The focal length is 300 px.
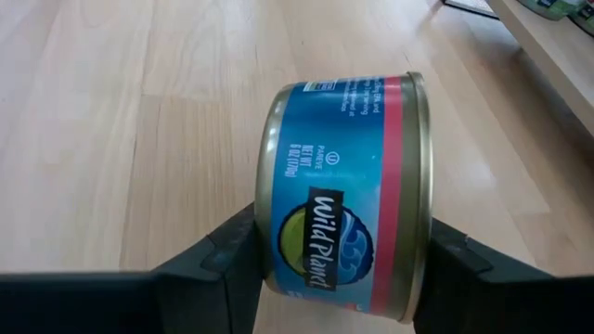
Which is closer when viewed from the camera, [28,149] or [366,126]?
[366,126]

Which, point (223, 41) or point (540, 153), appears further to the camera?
point (540, 153)

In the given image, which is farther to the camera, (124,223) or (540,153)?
(540,153)

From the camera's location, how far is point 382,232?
74 millimetres

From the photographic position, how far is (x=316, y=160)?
0.258 feet

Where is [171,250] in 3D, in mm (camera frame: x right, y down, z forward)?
(-51, 34, 124)

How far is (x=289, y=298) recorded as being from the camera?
0.424 ft

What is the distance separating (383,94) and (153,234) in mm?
105

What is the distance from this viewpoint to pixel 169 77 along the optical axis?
0.561 ft

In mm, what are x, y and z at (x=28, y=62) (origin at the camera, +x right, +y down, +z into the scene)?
(-132, -52, 148)

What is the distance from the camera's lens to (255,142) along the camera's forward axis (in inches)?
6.55

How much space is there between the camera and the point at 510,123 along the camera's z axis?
267mm

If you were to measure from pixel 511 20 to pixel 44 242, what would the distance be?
39.0cm

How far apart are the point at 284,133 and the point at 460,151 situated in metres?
0.186

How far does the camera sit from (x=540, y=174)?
0.239 metres

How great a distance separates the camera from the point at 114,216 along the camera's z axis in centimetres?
12.3

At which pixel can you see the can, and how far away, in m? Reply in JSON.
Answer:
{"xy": [343, 189], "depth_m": 0.076}

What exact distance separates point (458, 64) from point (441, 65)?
25mm
